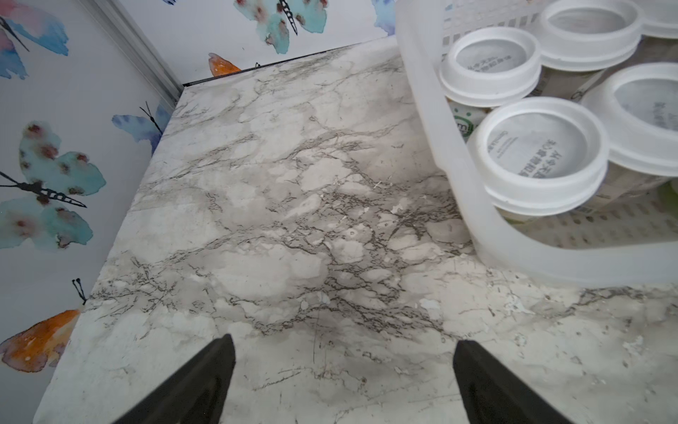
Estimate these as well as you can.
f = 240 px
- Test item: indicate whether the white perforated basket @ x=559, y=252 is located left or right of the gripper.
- Right.
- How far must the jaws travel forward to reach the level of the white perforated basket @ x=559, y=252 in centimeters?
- 1.3 centimetres.
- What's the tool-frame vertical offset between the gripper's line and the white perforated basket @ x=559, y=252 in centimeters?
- 3.5 centimetres up.
